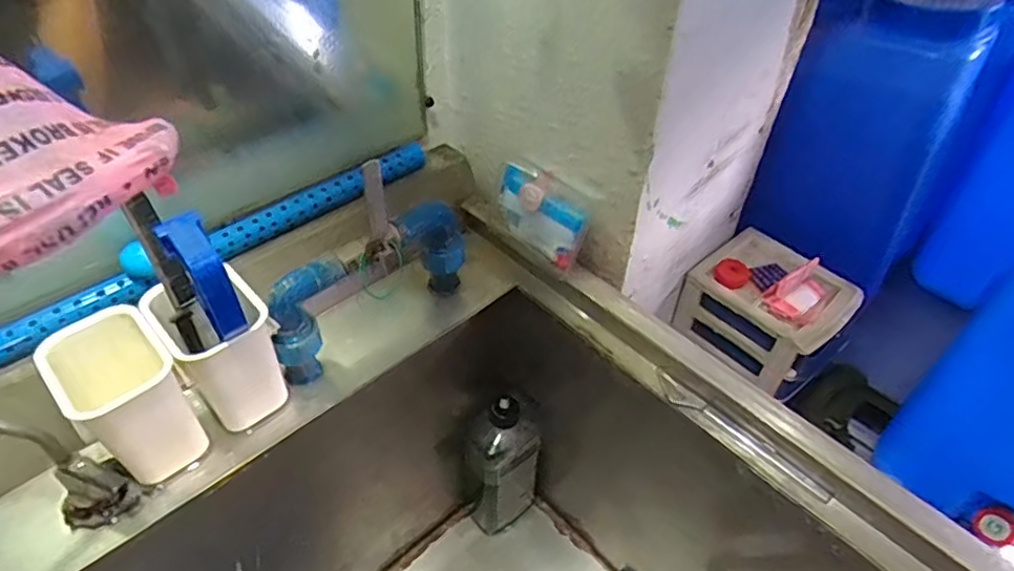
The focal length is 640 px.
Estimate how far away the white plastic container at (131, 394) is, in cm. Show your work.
Edges: (78, 321), (170, 478)
Physical span ≈ 13.9 cm
Apparent span = √((170 - 78)² + (478 - 321)²) = 182 px
Depth = focal length × physical span / apparent span = 640 × 13.9 / 182 = 48.9 cm
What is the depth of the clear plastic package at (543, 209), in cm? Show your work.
Edges: (501, 179), (582, 242)
Physical span ≈ 10.3 cm
Apparent span = √((582 - 501)² + (242 - 179)²) = 103 px
Depth = focal length × physical span / apparent span = 640 × 10.3 / 103 = 64.0 cm
